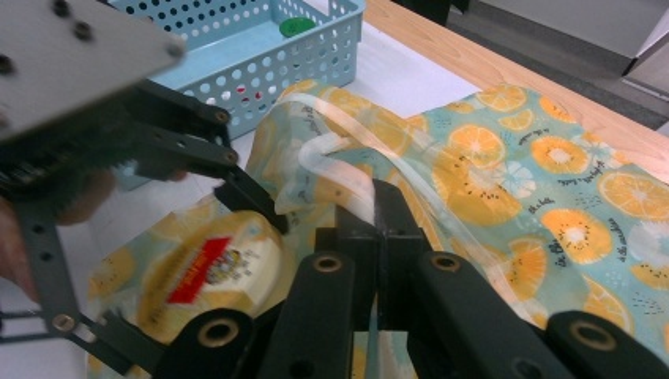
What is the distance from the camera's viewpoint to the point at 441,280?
67 mm

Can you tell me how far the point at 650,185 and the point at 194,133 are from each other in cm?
33.2

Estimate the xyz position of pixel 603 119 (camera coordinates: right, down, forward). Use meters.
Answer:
(0.282, -0.073, 0.356)

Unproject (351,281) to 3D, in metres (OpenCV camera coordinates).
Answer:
(0.003, 0.018, 0.066)

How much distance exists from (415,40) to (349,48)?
16.7 cm

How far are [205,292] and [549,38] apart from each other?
1847 millimetres

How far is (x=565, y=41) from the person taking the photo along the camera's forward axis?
4.814ft

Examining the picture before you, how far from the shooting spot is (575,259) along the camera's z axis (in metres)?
0.24

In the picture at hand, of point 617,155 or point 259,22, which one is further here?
point 259,22

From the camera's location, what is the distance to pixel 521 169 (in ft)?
0.97

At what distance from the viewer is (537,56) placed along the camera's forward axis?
1.49 meters

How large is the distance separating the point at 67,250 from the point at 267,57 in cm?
23.4

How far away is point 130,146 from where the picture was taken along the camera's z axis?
0.469 ft

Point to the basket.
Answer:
[261,54]

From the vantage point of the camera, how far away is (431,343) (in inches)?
2.69

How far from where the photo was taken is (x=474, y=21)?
1708 millimetres

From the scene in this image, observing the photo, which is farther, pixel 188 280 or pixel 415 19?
pixel 415 19

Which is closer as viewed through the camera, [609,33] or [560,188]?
[560,188]
